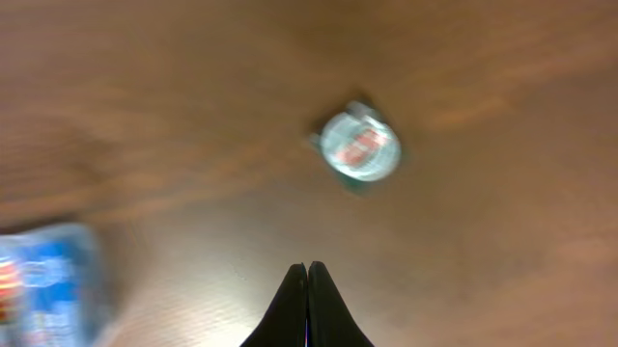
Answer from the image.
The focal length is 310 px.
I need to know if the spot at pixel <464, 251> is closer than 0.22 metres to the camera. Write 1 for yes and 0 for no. 0
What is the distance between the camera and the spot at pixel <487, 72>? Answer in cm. 31.2
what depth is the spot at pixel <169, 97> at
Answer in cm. 28.9
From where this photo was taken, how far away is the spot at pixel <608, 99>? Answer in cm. 32.3
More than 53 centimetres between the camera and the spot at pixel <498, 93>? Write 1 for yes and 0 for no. 0
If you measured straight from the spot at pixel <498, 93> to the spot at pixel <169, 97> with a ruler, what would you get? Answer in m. 0.322
